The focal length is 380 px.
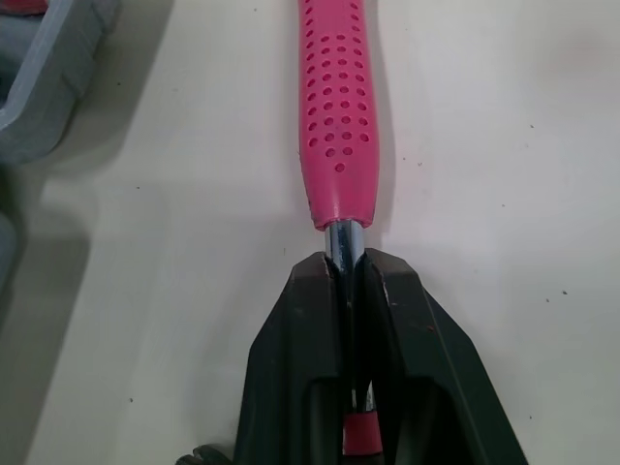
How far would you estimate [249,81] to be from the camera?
11.7 cm

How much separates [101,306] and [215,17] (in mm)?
98

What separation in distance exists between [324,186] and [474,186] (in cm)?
4.4

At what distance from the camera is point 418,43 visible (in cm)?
12.2

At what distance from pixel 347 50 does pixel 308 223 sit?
0.05 metres

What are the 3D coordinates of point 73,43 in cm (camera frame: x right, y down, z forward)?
(-6.8, -5.8, 10.9)

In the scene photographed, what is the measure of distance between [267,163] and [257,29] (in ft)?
0.16

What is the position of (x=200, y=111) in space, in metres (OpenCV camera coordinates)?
(-0.033, -0.039, 0.115)

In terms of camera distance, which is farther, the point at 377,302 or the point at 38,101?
the point at 38,101

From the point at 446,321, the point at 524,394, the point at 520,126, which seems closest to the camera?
the point at 446,321

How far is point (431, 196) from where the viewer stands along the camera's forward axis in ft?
0.35

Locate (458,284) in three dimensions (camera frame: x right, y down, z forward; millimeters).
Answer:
(39, 11, 100)

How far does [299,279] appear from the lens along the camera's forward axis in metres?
0.08

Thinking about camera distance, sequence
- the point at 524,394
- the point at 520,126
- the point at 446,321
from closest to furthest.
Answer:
the point at 446,321, the point at 524,394, the point at 520,126

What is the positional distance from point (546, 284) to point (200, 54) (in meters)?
0.12

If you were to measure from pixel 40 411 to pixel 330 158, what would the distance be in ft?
0.31

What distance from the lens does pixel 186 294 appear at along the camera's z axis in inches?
3.96

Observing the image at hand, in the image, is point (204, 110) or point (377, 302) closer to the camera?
point (377, 302)

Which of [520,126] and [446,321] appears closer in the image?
[446,321]

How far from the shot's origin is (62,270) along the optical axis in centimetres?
10.1

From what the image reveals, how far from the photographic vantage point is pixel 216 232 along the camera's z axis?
10.5 cm

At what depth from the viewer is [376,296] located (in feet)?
0.25

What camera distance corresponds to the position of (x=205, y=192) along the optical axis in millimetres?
108
